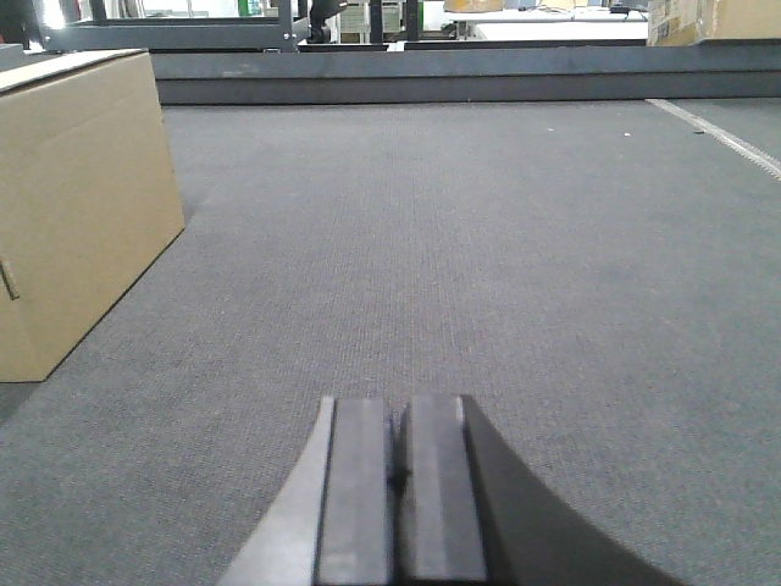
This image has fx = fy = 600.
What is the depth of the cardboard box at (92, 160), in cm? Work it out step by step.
Actual size ≈ 18.0 cm
Opposite edges: (92, 65), (92, 327)
Apparent size = 327 - 65 = 262 px
Distance = focal length × actual size / apparent size = 600 × 18.0 / 262 = 41.2 cm
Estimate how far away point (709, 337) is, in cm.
37.8
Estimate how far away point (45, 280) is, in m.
0.367
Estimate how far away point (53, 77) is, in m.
0.380
